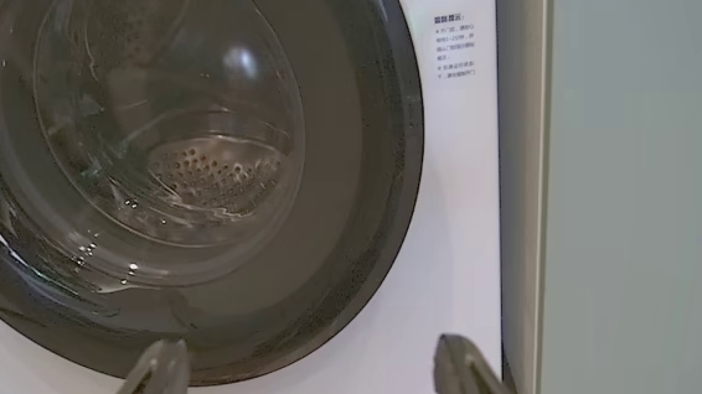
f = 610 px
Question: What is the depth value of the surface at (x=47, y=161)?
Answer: Roughly 22.2 inches.

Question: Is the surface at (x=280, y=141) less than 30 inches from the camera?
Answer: Yep

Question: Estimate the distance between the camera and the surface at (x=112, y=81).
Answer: Close to 21.0 inches.

